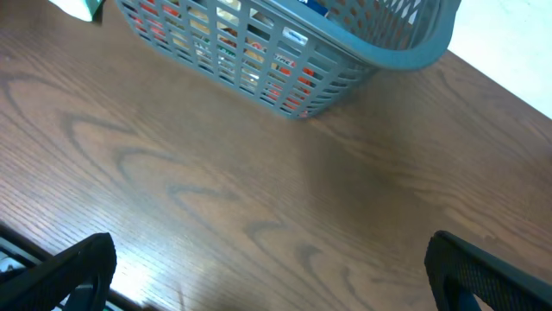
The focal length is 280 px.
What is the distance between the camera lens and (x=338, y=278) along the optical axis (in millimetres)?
453

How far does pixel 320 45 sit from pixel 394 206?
0.357 m

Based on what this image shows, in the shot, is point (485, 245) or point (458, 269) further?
point (485, 245)

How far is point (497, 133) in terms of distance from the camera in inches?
23.44

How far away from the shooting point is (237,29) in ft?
0.974

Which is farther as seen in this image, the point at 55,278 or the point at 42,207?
the point at 42,207

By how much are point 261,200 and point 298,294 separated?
6.12 inches

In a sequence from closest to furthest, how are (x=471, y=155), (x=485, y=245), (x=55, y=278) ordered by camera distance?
1. (x=55, y=278)
2. (x=485, y=245)
3. (x=471, y=155)

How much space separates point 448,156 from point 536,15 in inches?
11.14

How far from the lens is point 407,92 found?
0.574 metres

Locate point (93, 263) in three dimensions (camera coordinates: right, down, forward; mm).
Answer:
(-55, 33, 85)

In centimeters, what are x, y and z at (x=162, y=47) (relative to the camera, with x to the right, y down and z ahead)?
(-18.1, -17.3, 45.5)

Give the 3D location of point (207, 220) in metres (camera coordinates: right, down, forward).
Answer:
(-0.102, 0.103, 0.434)

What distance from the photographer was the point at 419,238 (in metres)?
0.498

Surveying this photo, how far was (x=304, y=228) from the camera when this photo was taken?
1.513 feet

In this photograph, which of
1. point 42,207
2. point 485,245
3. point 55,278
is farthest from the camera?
point 485,245

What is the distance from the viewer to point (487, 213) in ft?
1.770

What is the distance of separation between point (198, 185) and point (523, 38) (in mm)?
663

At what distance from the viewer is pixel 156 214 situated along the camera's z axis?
0.421 m

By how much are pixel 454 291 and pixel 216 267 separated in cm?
38.6

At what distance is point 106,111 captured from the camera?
0.443 m

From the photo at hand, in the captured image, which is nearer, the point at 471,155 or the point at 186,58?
the point at 186,58

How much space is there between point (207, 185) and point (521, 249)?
0.603m
